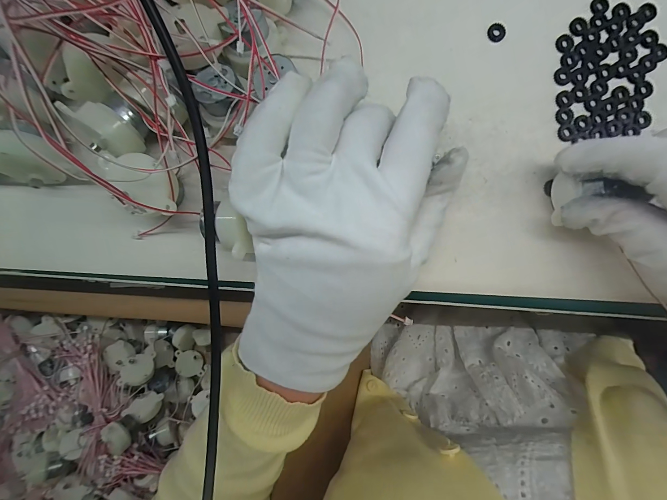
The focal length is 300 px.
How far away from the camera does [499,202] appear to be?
0.614 ft

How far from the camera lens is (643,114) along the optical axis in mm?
187

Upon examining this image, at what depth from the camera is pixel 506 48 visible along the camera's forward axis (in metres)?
0.187

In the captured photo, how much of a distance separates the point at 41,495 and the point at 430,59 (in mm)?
564

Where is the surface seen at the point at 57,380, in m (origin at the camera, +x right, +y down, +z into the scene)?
(-0.311, 0.147, 0.341)

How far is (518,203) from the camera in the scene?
0.616 feet

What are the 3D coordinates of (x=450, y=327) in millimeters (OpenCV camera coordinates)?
(126, 84, 325)

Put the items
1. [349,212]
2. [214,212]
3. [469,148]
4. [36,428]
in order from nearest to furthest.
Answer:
[349,212] < [214,212] < [469,148] < [36,428]

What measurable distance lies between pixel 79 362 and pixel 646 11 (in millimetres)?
574

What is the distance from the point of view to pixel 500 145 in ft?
0.613

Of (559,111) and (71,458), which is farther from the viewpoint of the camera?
(71,458)

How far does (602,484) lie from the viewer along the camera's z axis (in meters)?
0.150

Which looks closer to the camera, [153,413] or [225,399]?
[225,399]

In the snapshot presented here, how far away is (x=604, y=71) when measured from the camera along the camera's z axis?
18.7 centimetres

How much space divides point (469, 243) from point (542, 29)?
0.459ft

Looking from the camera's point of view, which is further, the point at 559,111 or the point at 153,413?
the point at 153,413

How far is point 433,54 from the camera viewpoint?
0.185 m

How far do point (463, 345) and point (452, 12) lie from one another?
276mm

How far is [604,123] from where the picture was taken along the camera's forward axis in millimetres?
187

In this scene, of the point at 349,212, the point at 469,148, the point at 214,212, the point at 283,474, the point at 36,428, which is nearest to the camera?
the point at 349,212

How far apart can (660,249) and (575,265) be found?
5.0 cm

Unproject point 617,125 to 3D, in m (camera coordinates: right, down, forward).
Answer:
(0.176, -0.077, 0.187)

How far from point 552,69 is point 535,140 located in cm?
4.6
